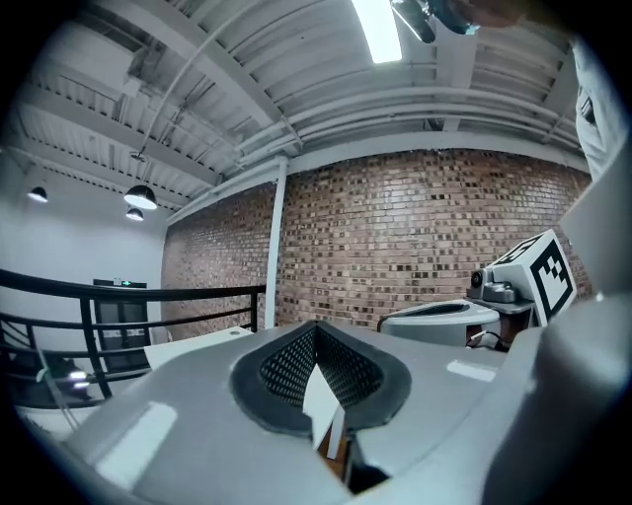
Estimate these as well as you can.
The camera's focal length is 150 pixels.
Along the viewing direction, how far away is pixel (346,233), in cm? Close to 138 centimeters.
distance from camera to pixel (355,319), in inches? It's roughly 48 inches from the lens.
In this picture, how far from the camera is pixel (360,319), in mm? Maybe 1203 millimeters.
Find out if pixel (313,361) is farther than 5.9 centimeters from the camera Yes.
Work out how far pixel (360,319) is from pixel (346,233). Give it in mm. I'd say 789 millimeters.
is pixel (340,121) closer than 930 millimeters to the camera No.
